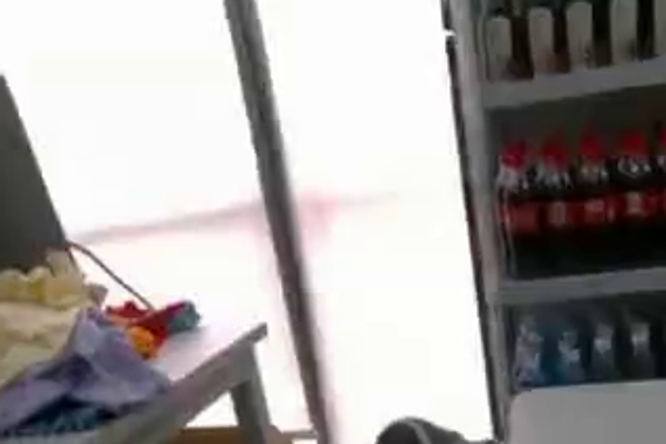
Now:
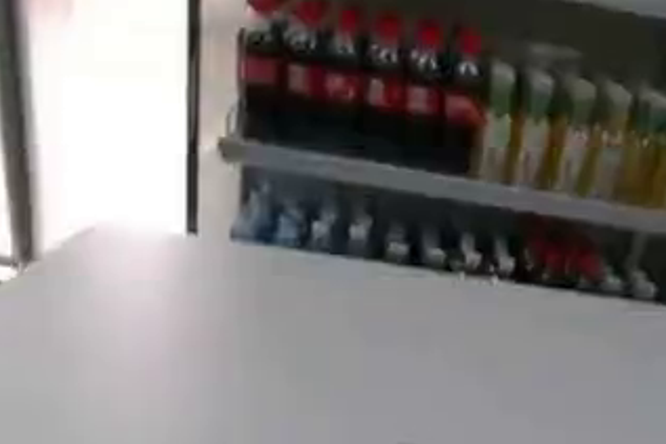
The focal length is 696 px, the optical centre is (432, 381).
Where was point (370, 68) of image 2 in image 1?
[623, 183]
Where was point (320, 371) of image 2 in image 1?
out of view
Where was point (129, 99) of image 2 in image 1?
[386, 272]
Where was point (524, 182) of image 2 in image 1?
out of view
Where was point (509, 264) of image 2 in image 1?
out of view
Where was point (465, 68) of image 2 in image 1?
out of view
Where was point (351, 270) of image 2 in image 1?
out of view
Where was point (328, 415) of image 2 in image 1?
out of view
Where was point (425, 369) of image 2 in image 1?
out of view
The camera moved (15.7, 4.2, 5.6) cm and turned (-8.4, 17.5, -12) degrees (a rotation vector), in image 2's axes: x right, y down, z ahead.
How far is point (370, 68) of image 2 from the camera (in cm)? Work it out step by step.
In image 1: (623, 183)
Lens distortion: small
With the camera's turn undone = (623, 183) rotated by (8.4, -17.5, 12) degrees = (458, 102)
Shift in x = 458 - 370 = 88 px
Pixels from centre = 458 - 432 = 26 px
Depth = (focal length * move right - pixels from centre * move ahead) / shift = (696 * 15.7 - 26 * 5.6) / 88 = (10927.2 - 145.6) / 88 = 10781.6 / 88 = 122.5 cm
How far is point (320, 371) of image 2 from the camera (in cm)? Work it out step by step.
In image 1: out of view, so can't triangulate
Depth ~ 39.4 cm
